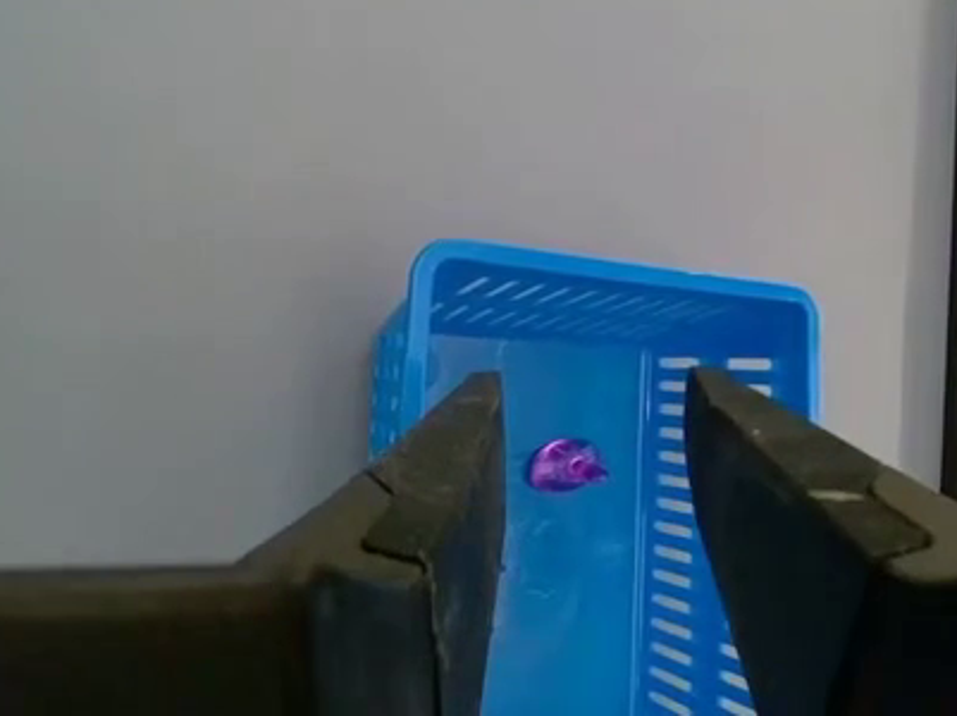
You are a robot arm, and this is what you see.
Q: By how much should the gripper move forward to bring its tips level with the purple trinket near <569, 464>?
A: around 0.089 meters
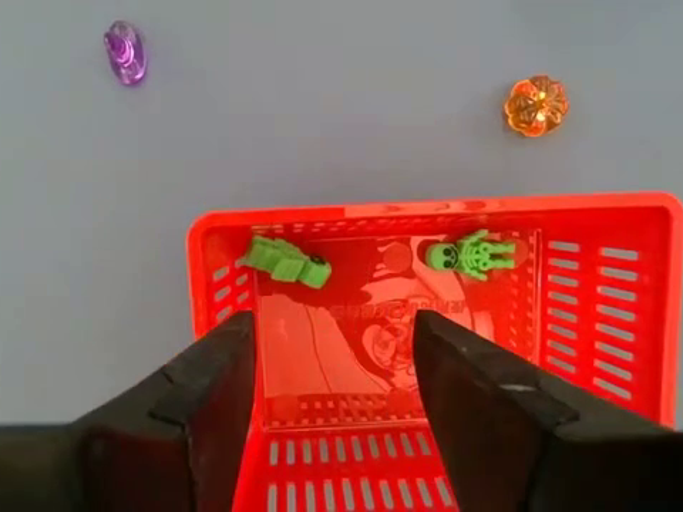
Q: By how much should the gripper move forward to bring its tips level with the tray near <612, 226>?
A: around 0.058 meters
